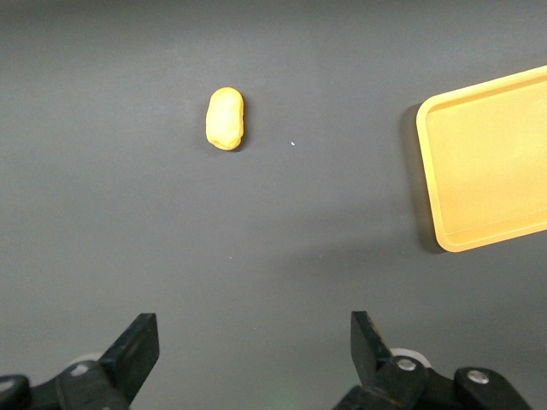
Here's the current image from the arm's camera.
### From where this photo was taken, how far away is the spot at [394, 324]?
Looks like 61.6 cm.

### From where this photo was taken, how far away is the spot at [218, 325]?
Looks like 61.3 cm.

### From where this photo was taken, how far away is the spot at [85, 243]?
Looks like 58.0 cm.

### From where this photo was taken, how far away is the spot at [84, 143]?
Looks like 54.7 cm.

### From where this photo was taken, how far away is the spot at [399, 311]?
Looks like 61.1 cm.

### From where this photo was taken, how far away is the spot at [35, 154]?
Looks like 54.9 cm.

